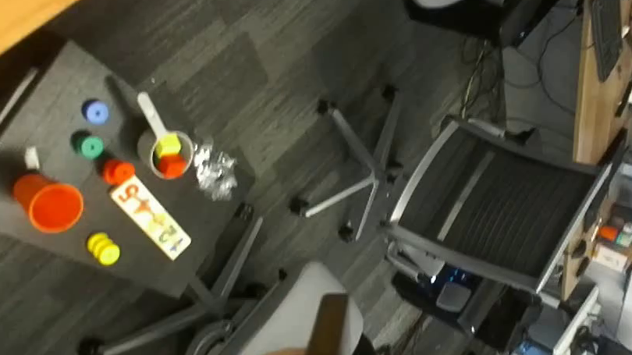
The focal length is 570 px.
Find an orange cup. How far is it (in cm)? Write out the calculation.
Pixel: (50, 200)
Endpoints: (36, 229), (54, 181)
Size in pixels = √((54 - 36)² + (229 - 181)²) = 51 px
Real size ≈ 7.5 cm
Distance from the camera = focal length × real size / size in pixels = 570 × 7.5 / 51 = 83.8 cm
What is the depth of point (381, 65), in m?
2.140
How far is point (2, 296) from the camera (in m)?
1.317
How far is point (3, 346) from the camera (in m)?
1.365
